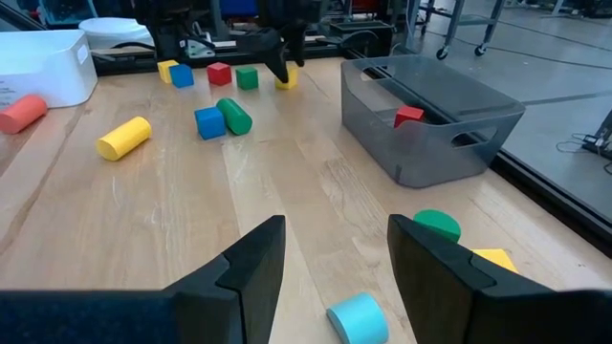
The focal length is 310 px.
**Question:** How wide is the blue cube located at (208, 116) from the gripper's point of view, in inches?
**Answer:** around 1.3 in

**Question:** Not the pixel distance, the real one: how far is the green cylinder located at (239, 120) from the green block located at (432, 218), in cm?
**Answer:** around 26.5 cm

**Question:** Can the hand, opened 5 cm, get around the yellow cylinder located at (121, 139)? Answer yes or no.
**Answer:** yes

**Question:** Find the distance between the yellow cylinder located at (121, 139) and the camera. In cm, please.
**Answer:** around 36.0 cm

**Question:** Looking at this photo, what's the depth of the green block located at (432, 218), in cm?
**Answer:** around 26.0 cm

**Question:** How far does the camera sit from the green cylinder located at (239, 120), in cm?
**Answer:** around 40.5 cm

